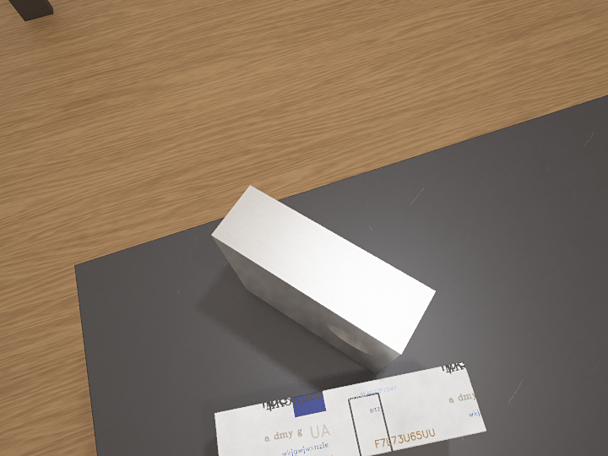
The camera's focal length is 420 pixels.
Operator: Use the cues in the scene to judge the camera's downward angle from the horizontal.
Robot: 67 degrees
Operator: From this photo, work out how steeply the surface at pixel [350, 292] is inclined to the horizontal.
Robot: 0 degrees
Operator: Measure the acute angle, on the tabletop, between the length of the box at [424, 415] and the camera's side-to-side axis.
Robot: 11 degrees
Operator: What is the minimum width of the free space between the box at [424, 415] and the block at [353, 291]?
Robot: 0.012m
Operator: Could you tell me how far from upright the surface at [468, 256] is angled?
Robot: 90 degrees
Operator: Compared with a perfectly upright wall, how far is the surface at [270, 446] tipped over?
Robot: 90 degrees
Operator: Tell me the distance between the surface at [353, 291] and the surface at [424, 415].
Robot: 0.127m
